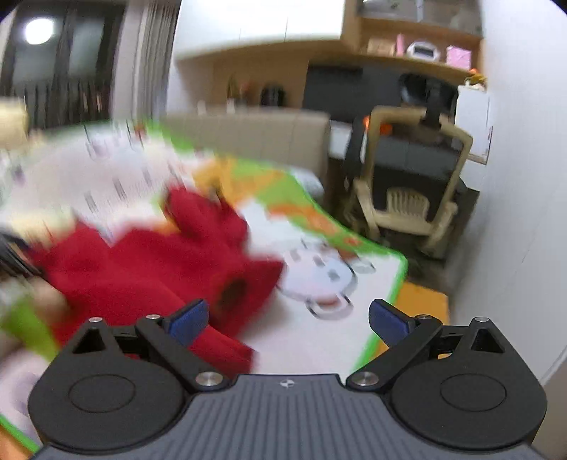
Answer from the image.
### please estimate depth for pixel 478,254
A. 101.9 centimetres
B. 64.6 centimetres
A.

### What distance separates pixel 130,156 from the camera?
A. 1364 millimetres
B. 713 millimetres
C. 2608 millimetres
B.

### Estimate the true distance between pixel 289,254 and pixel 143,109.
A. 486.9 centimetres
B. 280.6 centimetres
B.

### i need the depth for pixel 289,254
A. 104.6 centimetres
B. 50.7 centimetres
B.

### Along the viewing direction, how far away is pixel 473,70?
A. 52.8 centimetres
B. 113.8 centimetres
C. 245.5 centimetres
B.

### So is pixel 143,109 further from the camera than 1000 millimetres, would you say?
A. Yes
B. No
A.

